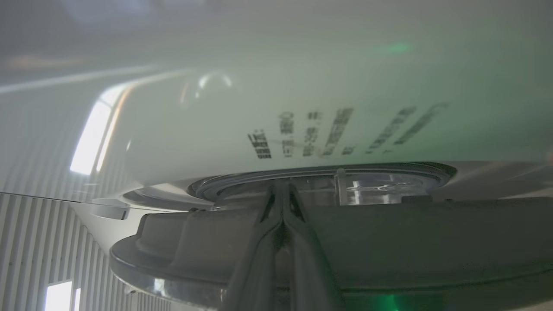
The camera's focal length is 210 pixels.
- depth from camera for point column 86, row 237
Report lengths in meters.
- 1.94m
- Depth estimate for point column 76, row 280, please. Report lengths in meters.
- 1.80m
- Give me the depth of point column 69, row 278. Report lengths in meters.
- 1.74m
